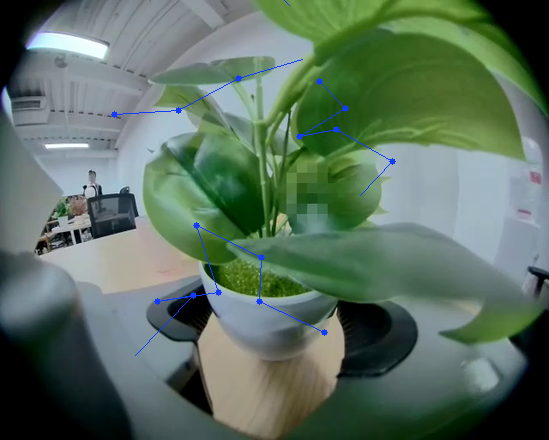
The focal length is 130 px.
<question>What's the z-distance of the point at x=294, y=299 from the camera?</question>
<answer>About 59 mm.</answer>
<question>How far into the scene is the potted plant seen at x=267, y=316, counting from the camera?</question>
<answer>About 61 mm.</answer>
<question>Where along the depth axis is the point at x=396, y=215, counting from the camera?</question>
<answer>About 506 mm.</answer>
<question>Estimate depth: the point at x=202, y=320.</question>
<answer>About 79 mm.</answer>
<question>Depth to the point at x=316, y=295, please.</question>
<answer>About 61 mm.</answer>
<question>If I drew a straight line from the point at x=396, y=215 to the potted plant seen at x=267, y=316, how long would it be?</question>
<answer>About 751 mm.</answer>
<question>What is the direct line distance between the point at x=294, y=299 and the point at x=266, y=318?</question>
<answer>About 21 mm.</answer>
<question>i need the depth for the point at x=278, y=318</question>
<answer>About 62 mm.</answer>
